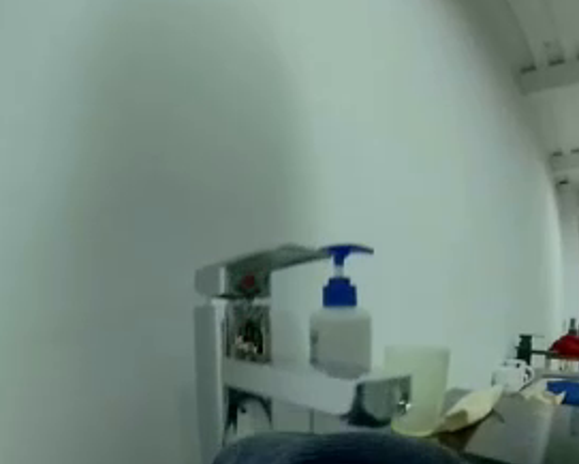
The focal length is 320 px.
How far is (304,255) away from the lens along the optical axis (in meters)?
0.173

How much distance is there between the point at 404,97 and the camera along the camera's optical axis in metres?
0.651

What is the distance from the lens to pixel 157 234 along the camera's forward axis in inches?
10.22

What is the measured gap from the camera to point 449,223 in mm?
698

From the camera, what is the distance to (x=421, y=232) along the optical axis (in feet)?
1.943

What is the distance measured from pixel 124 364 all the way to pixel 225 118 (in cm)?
25.3

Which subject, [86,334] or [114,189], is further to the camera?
[114,189]

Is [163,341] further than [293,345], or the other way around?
[293,345]

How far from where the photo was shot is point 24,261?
185 mm

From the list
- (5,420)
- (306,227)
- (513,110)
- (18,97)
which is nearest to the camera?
(5,420)

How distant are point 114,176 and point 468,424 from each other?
45.8 centimetres

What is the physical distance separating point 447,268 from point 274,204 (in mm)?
468

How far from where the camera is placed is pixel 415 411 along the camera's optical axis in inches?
12.15

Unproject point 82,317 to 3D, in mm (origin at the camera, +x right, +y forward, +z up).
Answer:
(-151, 203, -53)

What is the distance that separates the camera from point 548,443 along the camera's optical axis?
0.250 m

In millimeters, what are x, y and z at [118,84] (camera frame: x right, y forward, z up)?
(-141, 265, 134)

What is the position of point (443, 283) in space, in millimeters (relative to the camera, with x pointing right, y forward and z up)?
(317, 631, -91)

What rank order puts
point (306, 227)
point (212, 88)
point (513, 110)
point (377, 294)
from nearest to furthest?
point (212, 88) → point (306, 227) → point (377, 294) → point (513, 110)

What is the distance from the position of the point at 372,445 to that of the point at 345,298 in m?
0.192

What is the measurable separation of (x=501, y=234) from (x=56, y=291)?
1211mm

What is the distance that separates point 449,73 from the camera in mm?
921

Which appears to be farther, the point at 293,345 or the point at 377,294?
the point at 377,294

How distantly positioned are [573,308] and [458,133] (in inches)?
138.88
